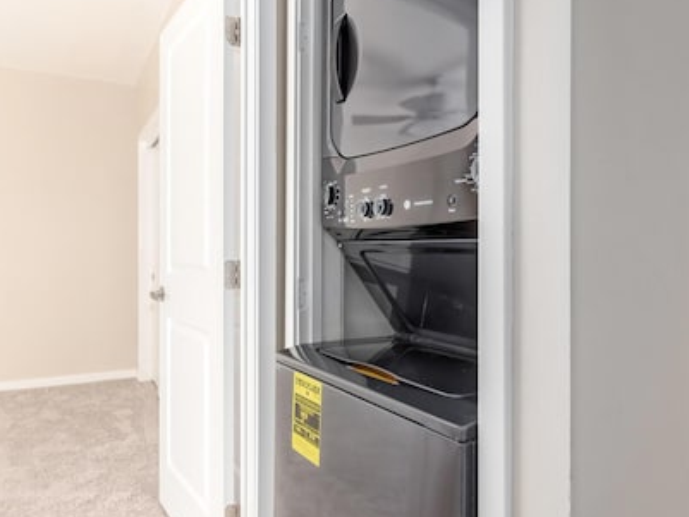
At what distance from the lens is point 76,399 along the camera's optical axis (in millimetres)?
4100

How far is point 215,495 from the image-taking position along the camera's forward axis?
5.76ft

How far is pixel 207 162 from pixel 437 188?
1.07 meters

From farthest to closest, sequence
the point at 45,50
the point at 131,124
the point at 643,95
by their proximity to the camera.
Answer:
the point at 131,124
the point at 45,50
the point at 643,95

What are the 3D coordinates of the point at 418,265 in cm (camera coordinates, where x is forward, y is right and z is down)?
(133, 18, 2)

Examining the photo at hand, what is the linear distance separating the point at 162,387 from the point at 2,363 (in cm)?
288

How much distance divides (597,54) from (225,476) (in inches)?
62.1

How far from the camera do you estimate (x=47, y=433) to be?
3305mm

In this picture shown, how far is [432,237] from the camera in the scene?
3.89ft

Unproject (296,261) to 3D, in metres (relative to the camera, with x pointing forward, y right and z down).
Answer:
(1.58, -0.15, 0.01)

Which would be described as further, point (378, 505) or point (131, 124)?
point (131, 124)

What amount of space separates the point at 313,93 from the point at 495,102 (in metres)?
0.90

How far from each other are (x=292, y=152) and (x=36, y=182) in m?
3.81

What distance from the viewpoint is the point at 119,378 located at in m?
4.76

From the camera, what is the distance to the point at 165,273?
7.42 feet

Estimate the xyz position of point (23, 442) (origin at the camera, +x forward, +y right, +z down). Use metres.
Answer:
(3.15, -1.98, 1.13)

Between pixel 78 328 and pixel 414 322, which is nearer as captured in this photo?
pixel 414 322

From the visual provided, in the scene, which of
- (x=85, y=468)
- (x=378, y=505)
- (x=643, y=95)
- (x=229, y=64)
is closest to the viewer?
(x=643, y=95)

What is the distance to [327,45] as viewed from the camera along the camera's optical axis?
1.55 m

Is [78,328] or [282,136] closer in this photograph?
[282,136]

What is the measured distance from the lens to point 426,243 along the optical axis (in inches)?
47.3

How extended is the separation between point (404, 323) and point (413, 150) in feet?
1.84

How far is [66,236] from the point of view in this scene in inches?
180
